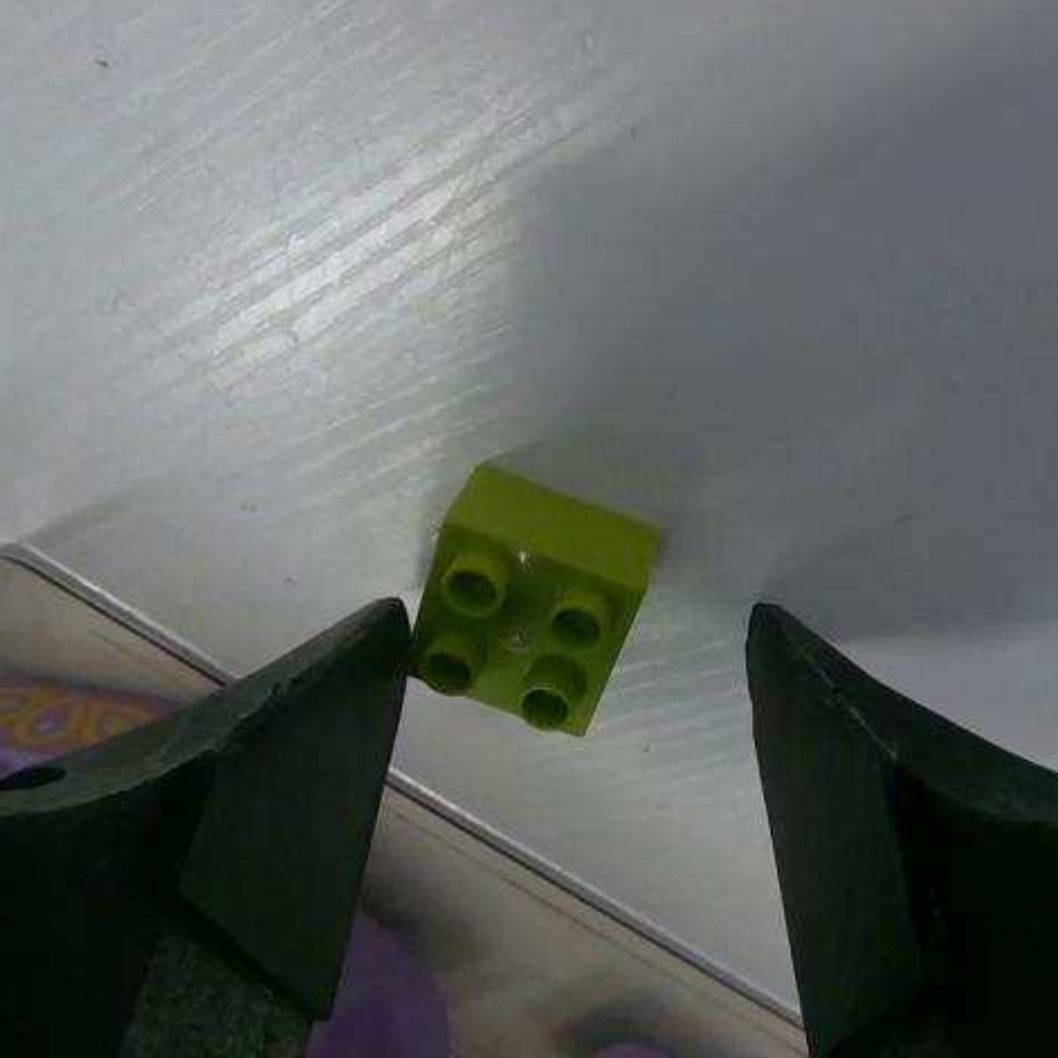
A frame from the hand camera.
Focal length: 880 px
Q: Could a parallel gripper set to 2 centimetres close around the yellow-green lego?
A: No
